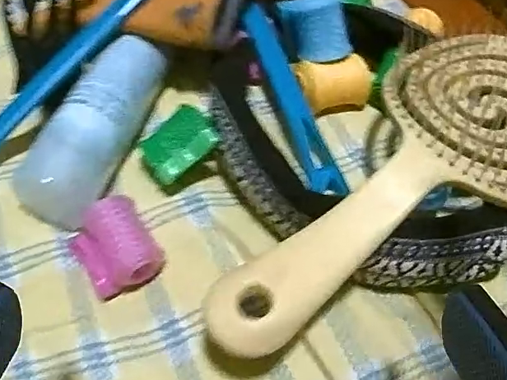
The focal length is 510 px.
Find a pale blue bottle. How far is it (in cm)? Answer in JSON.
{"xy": [103, 128], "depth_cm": 19.9}
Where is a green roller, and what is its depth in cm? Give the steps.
Pixel: (179, 146)
Edges: (148, 174), (210, 116)
Size in the image = sqrt((210 - 148)^2 + (174 - 116)^2) = 85 px
True size: about 3.4 cm
Depth = focal length * true size / size in the image = 510 * 3.4 / 85 = 20.4 cm
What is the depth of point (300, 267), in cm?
14.6
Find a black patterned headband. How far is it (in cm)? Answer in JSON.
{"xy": [432, 248], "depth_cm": 16.1}
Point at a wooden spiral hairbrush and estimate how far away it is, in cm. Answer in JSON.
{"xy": [408, 153], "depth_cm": 16.5}
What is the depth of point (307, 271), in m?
0.146
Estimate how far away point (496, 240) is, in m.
0.164
